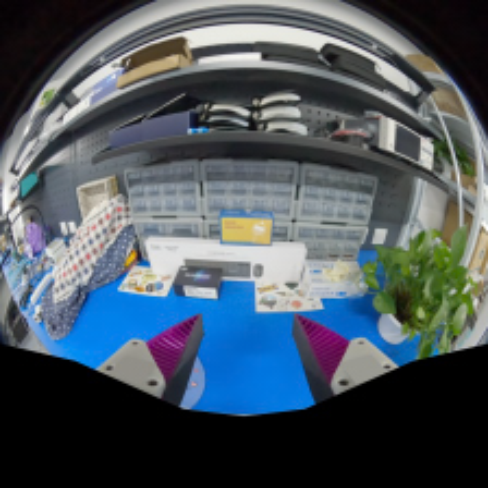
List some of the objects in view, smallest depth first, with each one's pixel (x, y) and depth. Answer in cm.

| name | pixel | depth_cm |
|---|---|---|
| dark blue box | [144, 127] | 38.6 |
| yellow blue box | [236, 225] | 53.6 |
| clear plastic drawer organizer | [325, 194] | 53.7 |
| clear plastic drawer organizer | [227, 184] | 54.2 |
| small black box | [192, 282] | 55.3 |
| clear plastic drawer organizer | [171, 188] | 55.7 |
| sticker sheet | [269, 297] | 57.1 |
| white electronic device | [284, 262] | 58.8 |
| sticker sheet | [144, 282] | 61.1 |
| clear plastic drawer organizer | [327, 242] | 62.4 |

